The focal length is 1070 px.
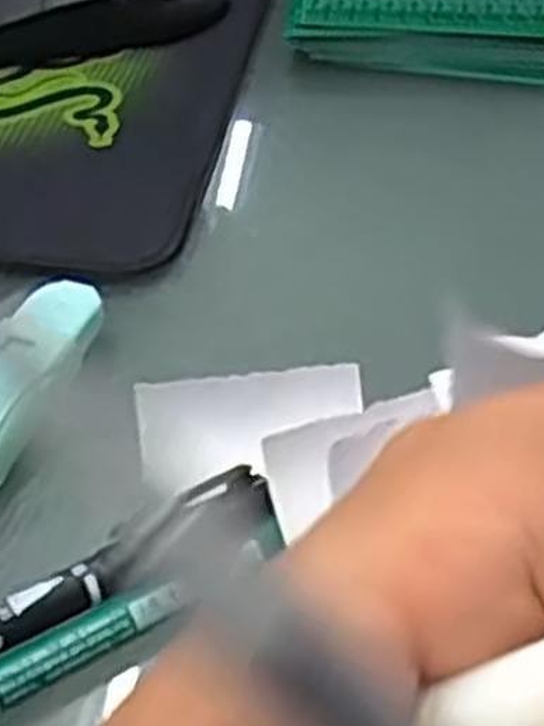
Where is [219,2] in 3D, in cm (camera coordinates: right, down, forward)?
(-2.2, -15.4, 45.0)

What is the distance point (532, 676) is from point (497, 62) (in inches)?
13.62

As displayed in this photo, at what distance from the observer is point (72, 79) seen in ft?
1.33

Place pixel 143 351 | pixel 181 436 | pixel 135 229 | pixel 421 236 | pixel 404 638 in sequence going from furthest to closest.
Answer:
pixel 421 236
pixel 135 229
pixel 143 351
pixel 181 436
pixel 404 638

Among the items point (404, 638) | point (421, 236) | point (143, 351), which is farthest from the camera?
point (421, 236)

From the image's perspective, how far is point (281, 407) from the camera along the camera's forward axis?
27.1cm

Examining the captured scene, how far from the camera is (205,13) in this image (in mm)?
446

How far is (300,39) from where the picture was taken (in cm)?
41.3

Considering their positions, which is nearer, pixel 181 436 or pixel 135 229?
pixel 181 436

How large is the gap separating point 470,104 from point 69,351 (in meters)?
0.20

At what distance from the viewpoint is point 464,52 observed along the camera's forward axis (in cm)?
40.8

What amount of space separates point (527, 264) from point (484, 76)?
3.26 inches

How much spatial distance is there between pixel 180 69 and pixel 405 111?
89 mm

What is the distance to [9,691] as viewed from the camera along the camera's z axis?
8.74 inches

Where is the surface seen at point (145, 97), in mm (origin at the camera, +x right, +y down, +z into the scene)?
(-47, -99, 398)

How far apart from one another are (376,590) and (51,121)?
31.9 centimetres

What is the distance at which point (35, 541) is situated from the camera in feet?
0.86

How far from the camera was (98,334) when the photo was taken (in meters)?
0.30

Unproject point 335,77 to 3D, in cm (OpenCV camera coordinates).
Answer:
(2.5, -11.2, 41.4)

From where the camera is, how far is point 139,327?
31.2 cm

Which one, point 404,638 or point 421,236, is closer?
point 404,638

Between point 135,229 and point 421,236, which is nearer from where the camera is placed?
point 135,229
